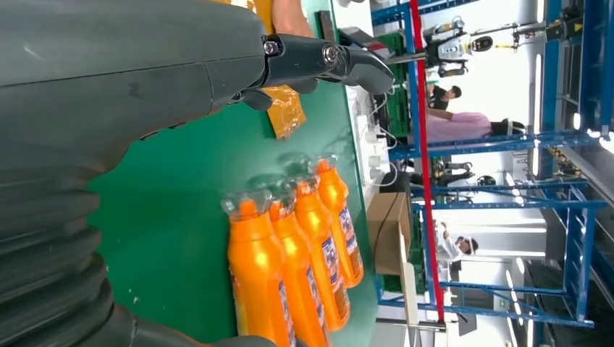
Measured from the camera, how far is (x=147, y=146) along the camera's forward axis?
0.30 m

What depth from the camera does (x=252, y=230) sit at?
364 mm

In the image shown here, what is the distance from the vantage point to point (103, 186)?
0.854ft

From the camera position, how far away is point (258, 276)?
0.36 metres
